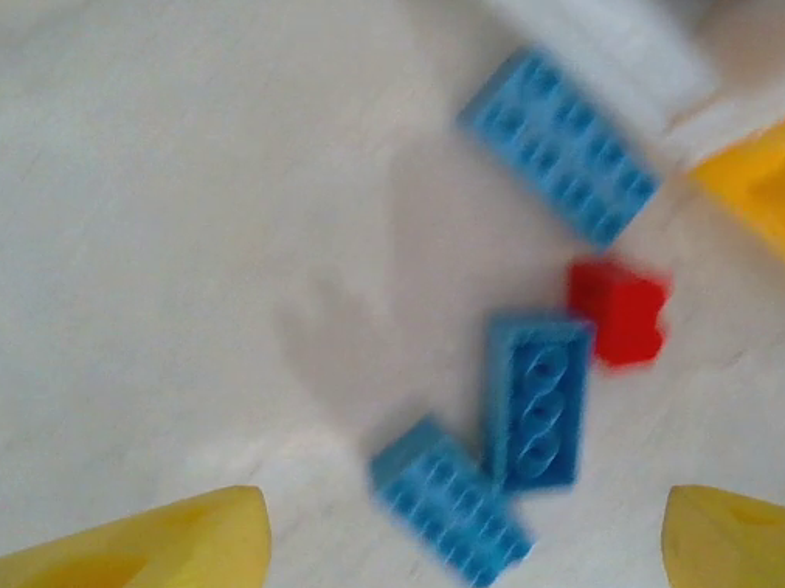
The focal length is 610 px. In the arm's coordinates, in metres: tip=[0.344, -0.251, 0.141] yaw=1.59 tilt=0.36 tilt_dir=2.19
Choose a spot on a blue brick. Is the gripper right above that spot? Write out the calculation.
Blue brick: pixel (529, 115)
Spot straight below the gripper: (355, 305)
Error right in the picture ≈ 0.052 m
Error up in the picture ≈ 0.061 m
Picture right, in the arm's axes = (cos(yaw), sin(yaw)) = (cos(1.59), sin(1.59)) = (-0.019, 1.000)
Picture up, in the arm's axes = (-sin(yaw), cos(yaw)) = (-1.000, -0.019)
Move = error right × picture right + error up × picture up = 0.052 × (-0.019, 1.000) + 0.061 × (-1.000, -0.019) = (-0.062, 0.051) m
New position = tip + move = (0.344, -0.251) + (-0.062, 0.051) = (0.282, -0.200) m
Distance to move = √((-0.062)² + 0.051²) = 0.080 m
Lined up (within 0.02 m)? 0.080 ≥ 0.02, so no
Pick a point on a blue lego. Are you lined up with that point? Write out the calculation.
Blue lego: pixel (537, 351)
Spot straight below the gripper: (355, 305)
Error right in the picture ≈ 0.058 m
Error up in the picture ≈ -0.015 m
Picture right, in the arm's axes = (cos(yaw), sin(yaw)) = (cos(1.59), sin(1.59)) = (-0.019, 1.000)
Picture up, in the arm's axes = (-sin(yaw), cos(yaw)) = (-1.000, -0.019)
Move = error right × picture right + error up × picture up = 0.058 × (-0.019, 1.000) + (-0.015) × (-1.000, -0.019) = (0.014, 0.058) m
New position = tip + move = (0.344, -0.251) + (0.014, 0.058) = (0.358, -0.193) m
Distance to move = √(0.014² + 0.058²) = 0.060 m
Lined up (within 0.02 m)? 0.060 ≥ 0.02, so no
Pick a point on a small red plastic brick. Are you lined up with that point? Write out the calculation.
Small red plastic brick: pixel (619, 300)
Spot straight below the gripper: (355, 305)
Error right in the picture ≈ 0.081 m
Error up in the picture ≈ 0.003 m
Picture right, in the arm's axes = (cos(yaw), sin(yaw)) = (cos(1.59), sin(1.59)) = (-0.019, 1.000)
Picture up, in the arm's axes = (-sin(yaw), cos(yaw)) = (-1.000, -0.019)
Move = error right × picture right + error up × picture up = 0.081 × (-0.019, 1.000) + 0.003 × (-1.000, -0.019) = (-0.005, 0.081) m
New position = tip + move = (0.344, -0.251) + (-0.005, 0.081) = (0.339, -0.170) m
Distance to move = √((-0.005)² + 0.081²) = 0.081 m
Lined up (within 0.02 m)? 0.081 ≥ 0.02, so no
